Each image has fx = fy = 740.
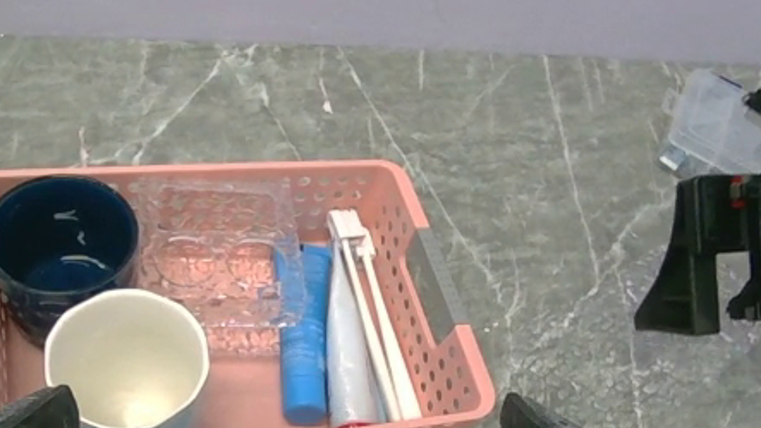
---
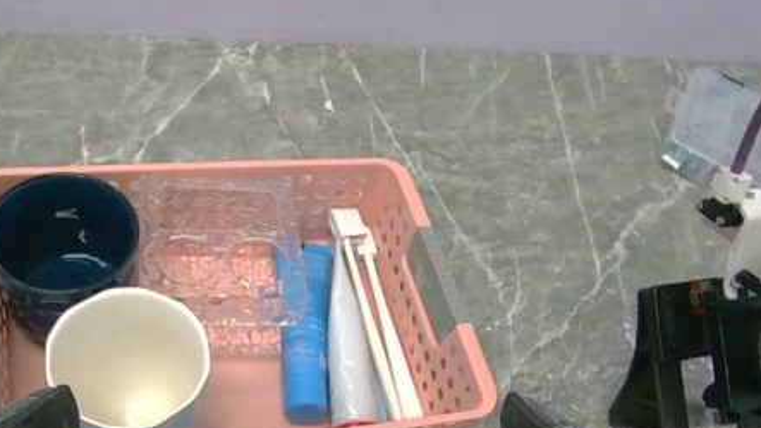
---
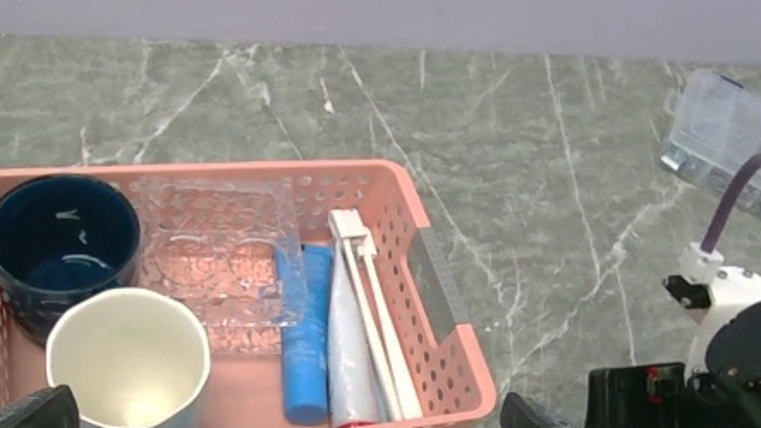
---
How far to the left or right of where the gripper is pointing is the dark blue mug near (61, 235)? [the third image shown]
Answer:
Left 16.2 cm
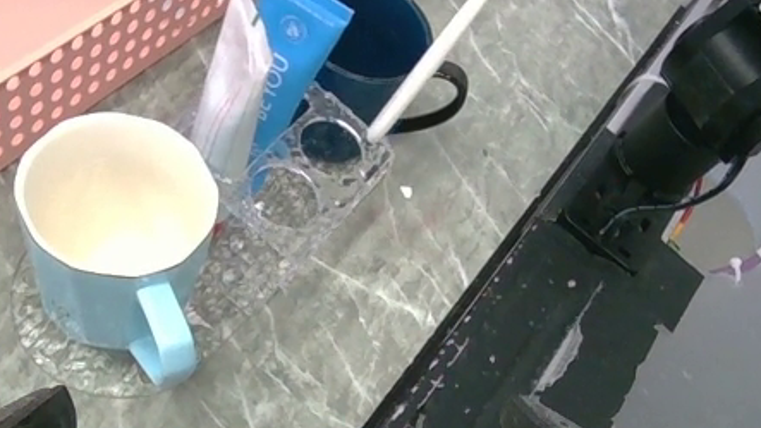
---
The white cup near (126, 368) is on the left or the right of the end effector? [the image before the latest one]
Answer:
Left
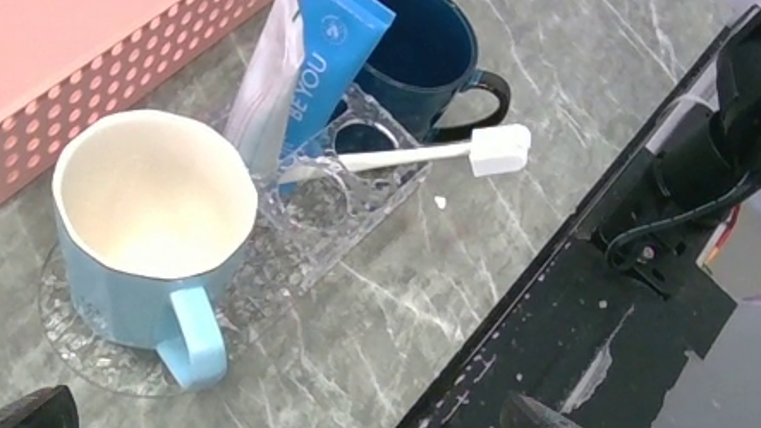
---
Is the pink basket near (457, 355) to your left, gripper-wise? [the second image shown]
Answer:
No
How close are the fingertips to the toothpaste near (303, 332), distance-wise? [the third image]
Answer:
About 36.0 cm
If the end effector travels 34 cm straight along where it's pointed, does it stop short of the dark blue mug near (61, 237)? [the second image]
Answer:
No
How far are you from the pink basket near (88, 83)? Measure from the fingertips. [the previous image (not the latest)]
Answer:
About 35.0 cm
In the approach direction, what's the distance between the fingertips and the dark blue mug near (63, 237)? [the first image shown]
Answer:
About 26.5 cm
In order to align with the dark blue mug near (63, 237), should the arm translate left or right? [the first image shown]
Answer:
Left
